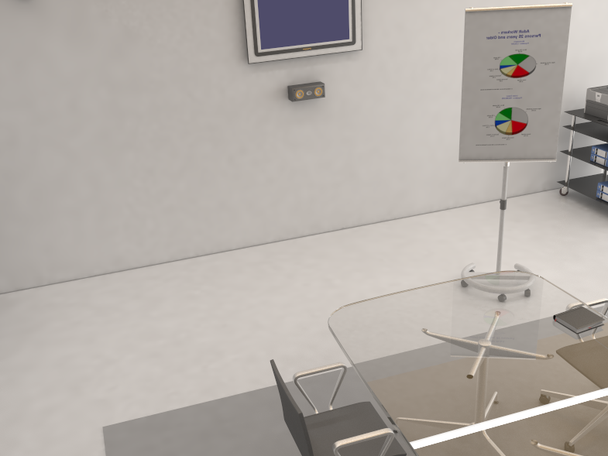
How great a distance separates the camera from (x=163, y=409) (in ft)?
13.8

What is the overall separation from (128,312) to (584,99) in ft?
15.9

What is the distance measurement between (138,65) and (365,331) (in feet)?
10.0

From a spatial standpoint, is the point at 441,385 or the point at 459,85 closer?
the point at 441,385

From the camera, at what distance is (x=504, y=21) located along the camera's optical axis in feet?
15.1

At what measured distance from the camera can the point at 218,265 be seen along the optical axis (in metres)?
5.99

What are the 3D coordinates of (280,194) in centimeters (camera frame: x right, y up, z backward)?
(-21, 30, -622)

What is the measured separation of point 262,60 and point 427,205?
7.35 feet

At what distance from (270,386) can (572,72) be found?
448 centimetres

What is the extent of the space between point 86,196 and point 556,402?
4046 mm

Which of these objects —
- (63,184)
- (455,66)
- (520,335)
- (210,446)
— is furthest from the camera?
(455,66)

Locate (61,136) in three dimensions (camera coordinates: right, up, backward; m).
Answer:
(-1.93, 0.73, -5.39)

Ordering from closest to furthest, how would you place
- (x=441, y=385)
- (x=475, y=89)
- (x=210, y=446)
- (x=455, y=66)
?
(x=441, y=385) < (x=210, y=446) < (x=475, y=89) < (x=455, y=66)

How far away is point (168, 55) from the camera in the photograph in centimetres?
544

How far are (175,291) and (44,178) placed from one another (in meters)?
1.40

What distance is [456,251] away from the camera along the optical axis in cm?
601

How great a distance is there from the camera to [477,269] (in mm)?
5683

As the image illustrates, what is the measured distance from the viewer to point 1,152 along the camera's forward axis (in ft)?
17.3

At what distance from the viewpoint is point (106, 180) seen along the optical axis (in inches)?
222

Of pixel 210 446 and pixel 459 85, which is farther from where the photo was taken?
pixel 459 85

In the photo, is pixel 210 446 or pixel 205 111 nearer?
pixel 210 446

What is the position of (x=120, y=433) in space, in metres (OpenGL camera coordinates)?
(-1.08, -1.21, -4.00)

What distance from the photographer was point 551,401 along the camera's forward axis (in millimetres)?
2998
